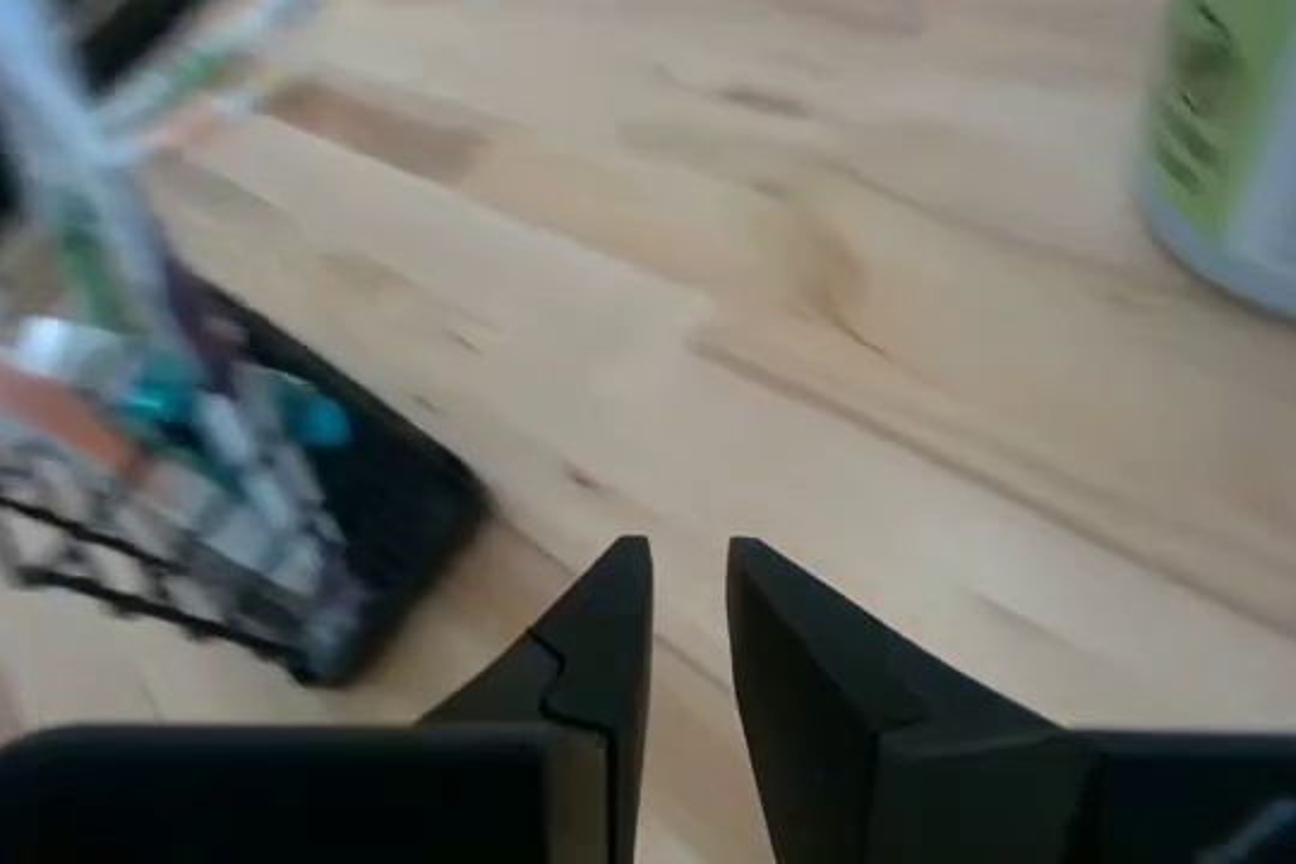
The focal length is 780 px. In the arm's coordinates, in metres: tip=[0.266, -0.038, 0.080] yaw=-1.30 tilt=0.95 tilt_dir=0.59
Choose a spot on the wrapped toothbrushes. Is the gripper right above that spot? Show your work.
Wrapped toothbrushes: pixel (75, 145)
Going straight down, the gripper lands at: (821, 698)
Offset right in the image ≈ -0.116 m
Offset up in the image ≈ 0.094 m
Image right, in the arm's axes = (cos(yaw), sin(yaw)) = (cos(-1.30), sin(-1.30)) = (0.267, -0.964)
Image up, in the arm's axes = (-sin(yaw), cos(yaw)) = (0.964, 0.267)
Move = offset right · image right + offset up · image up = -0.116 · (0.267, -0.964) + 0.094 · (0.964, 0.267) = (0.060, 0.137) m
Target = tip + move = (0.266, -0.038) + (0.060, 0.137) = (0.326, 0.099) m
Length of the move = √(0.060² + 0.137²) = 0.150 m
Lined up (within 0.02 m)? 0.150 ≥ 0.02, so no
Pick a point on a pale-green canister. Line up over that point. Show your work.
Pale-green canister: pixel (1287, 145)
Going straight down, the gripper lands at: (821, 698)
Offset right in the image ≈ 0.114 m
Offset up in the image ≈ 0.089 m
Image right, in the arm's axes = (cos(yaw), sin(yaw)) = (cos(-1.30), sin(-1.30)) = (0.267, -0.964)
Image up, in the arm's axes = (-sin(yaw), cos(yaw)) = (0.964, 0.267)
Move = offset right · image right + offset up · image up = 0.114 · (0.267, -0.964) + 0.089 · (0.964, 0.267) = (0.116, -0.086) m
Target = tip + move = (0.266, -0.038) + (0.116, -0.086) = (0.382, -0.124) m
Length of the move = √(0.116² + (-0.086)²) = 0.144 m
Lined up already (within 0.02 m)? 0.144 ≥ 0.02, so no
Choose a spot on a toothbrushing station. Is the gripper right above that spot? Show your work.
Toothbrushing station: pixel (207, 519)
Going straight down, the gripper lands at: (821, 698)
Offset right in the image ≈ -0.133 m
Offset up in the image ≈ 0.040 m
Image right, in the arm's axes = (cos(yaw), sin(yaw)) = (cos(-1.30), sin(-1.30)) = (0.267, -0.964)
Image up, in the arm's axes = (-sin(yaw), cos(yaw)) = (0.964, 0.267)
Move = offset right · image right + offset up · image up = -0.133 · (0.267, -0.964) + 0.040 · (0.964, 0.267) = (0.003, 0.139) m
Target = tip + move = (0.266, -0.038) + (0.003, 0.139) = (0.269, 0.101) m
Length of the move = √(0.003² + 0.139²) = 0.139 m
Lined up (within 0.02 m)? 0.139 ≥ 0.02, so no
